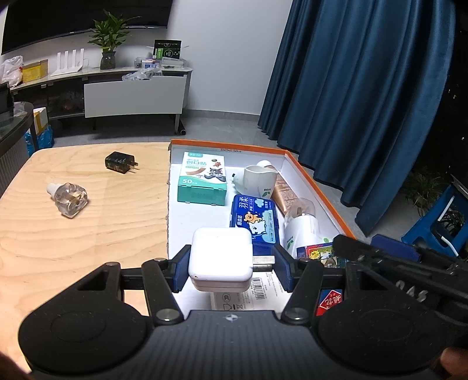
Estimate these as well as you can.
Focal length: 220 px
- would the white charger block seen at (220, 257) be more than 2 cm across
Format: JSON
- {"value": true}
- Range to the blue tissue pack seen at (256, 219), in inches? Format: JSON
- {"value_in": 10.7}
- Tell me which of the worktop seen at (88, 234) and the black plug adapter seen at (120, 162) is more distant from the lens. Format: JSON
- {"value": "black plug adapter"}
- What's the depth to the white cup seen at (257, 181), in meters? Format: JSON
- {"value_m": 0.307}
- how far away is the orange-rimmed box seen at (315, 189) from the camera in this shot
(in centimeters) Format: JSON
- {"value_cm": 34.6}
